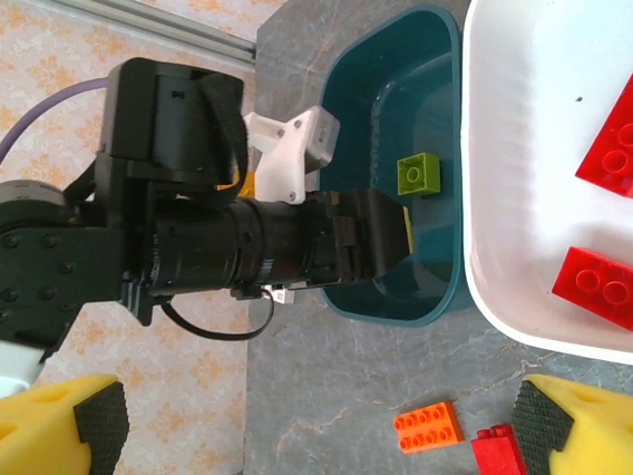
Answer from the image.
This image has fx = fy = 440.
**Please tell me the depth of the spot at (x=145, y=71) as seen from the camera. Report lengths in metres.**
0.207 metres

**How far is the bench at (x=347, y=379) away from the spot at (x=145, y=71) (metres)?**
0.369 metres

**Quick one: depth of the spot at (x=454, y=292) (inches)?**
11.2 inches

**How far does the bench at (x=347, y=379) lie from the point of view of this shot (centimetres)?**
46.9 centimetres

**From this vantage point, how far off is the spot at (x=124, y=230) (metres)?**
0.203 metres

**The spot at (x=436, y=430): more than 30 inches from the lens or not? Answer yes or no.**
no

